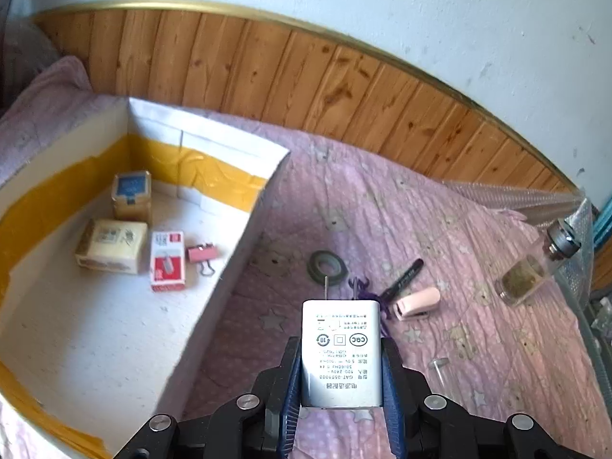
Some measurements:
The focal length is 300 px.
which way does the pink binder clip need to move to get to the white power adapter? left or right?
Answer: Right.
In terms of distance from the camera, is the pink binder clip closer or farther than the white power adapter?
Answer: Farther.
Regarding the picture, is the white power adapter down or up from the pink binder clip?
Answer: Down.
Is the white power adapter too wide to fit in the gripper, which opens to 6 centimeters? Reply YES or NO.
Answer: NO.
